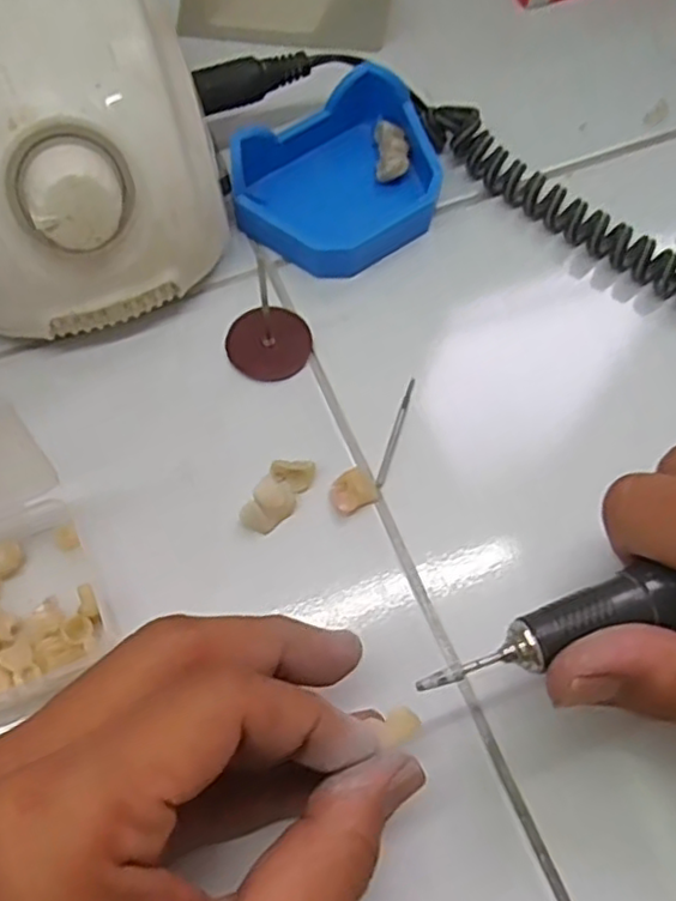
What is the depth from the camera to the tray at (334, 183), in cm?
28.6
